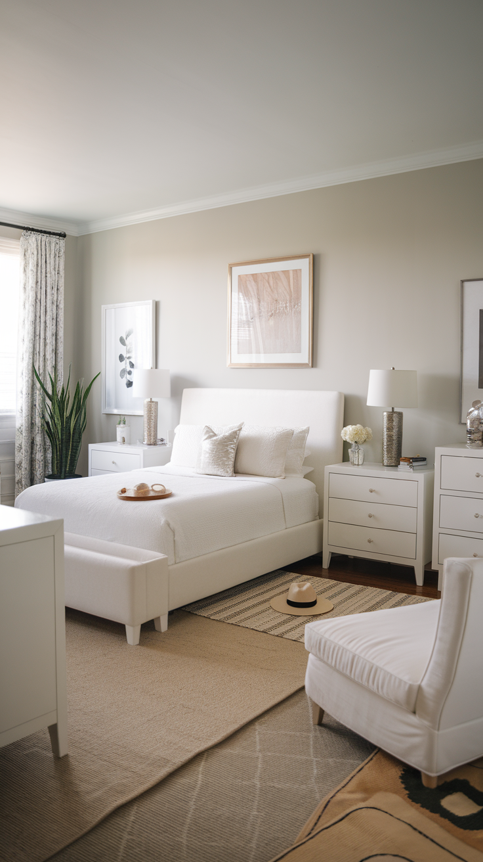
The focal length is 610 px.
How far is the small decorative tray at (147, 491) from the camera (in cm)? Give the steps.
Edges: (116, 493), (171, 491)
Real size ≈ 29.8 cm
Size in the image = √((171 − 116)² + (493 − 491)²) = 55 px
Depth = focal length × real size / size in the image = 610 × 29.8 / 55 = 330.5 cm
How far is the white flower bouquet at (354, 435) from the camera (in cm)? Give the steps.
Edges: (340, 434), (372, 434)
Real size ≈ 20.9 cm
Size in the image = 372 − 340 = 32 px
Depth = focal length × real size / size in the image = 610 × 20.9 / 32 = 398.4 cm
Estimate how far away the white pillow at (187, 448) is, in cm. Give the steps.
Edges: (190, 424), (184, 466)
Real size ≈ 31.9 cm
Size in the image = √((190 − 184)² + (466 − 424)²) = 42 px
Depth = focal length × real size / size in the image = 610 × 31.9 / 42 = 463.3 cm
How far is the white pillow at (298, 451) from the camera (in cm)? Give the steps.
Edges: (300, 427), (292, 474)
Real size ≈ 33.2 cm
Size in the image = √((300 − 292)² + (474 − 427)²) = 48 px
Depth = focal length × real size / size in the image = 610 × 33.2 / 48 = 421.9 cm
